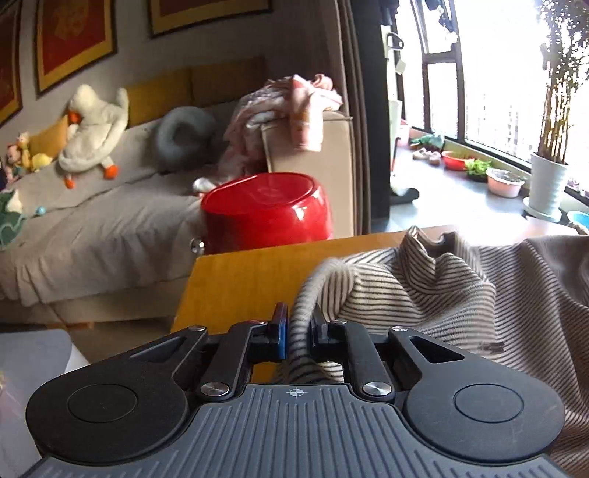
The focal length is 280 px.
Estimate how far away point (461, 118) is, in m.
2.335
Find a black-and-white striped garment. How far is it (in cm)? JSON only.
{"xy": [444, 291], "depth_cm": 17.8}
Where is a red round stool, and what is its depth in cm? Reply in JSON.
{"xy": [267, 210], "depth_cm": 41.7}
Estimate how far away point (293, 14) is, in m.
1.089
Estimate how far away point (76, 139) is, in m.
1.057
